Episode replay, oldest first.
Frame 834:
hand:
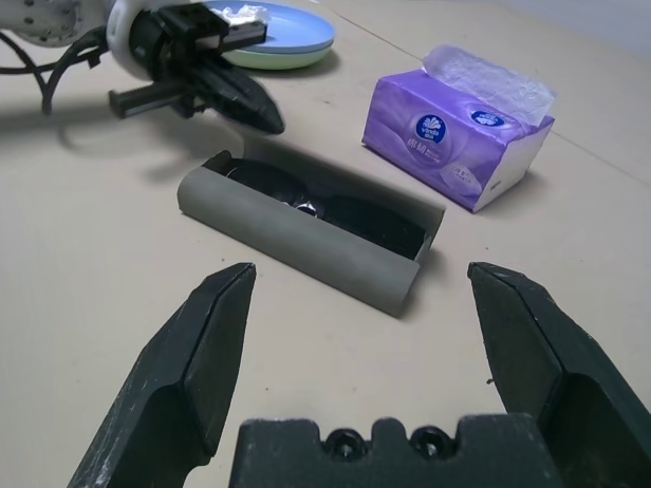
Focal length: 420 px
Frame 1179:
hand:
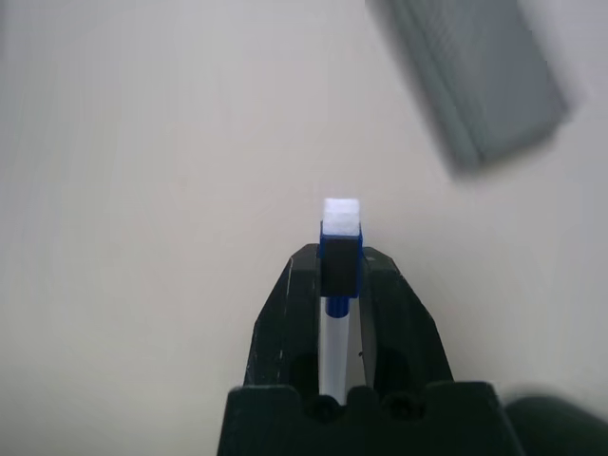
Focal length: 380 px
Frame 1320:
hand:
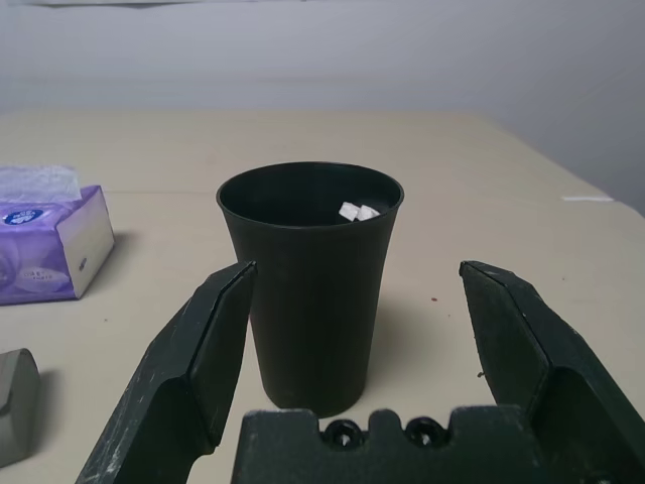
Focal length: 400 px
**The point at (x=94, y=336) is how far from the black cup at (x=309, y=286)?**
Around 17.7 centimetres.

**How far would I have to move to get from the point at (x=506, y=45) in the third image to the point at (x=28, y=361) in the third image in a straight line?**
approx 133.1 centimetres

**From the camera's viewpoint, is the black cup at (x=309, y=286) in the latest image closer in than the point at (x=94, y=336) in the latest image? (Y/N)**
Y.

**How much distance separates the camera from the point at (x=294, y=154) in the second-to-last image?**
Roughly 18.0 centimetres.

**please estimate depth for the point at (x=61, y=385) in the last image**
Maybe 22.7 centimetres.

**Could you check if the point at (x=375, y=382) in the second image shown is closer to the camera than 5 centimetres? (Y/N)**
N.

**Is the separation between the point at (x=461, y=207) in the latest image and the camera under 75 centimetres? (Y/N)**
Y.

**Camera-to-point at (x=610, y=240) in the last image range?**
It's about 38.6 centimetres away.

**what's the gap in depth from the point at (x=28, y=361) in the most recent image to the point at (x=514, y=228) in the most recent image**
Around 18.7 centimetres, I think.

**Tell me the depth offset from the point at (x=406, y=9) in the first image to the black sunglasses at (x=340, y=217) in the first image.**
About -64.0 centimetres.

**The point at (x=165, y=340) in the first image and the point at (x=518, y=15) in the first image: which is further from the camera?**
The point at (x=518, y=15) in the first image, by depth.

